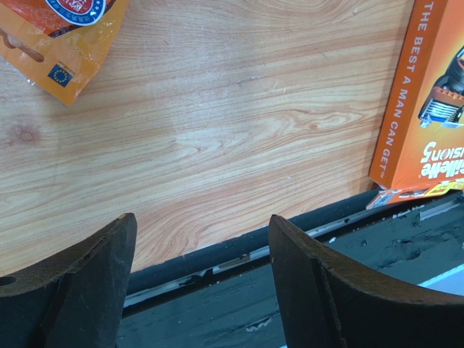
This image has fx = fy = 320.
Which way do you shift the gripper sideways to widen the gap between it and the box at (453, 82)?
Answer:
left
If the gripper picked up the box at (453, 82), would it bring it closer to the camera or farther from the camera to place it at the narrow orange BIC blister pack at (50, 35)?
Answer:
closer
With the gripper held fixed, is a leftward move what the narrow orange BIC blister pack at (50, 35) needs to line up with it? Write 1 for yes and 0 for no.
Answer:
0
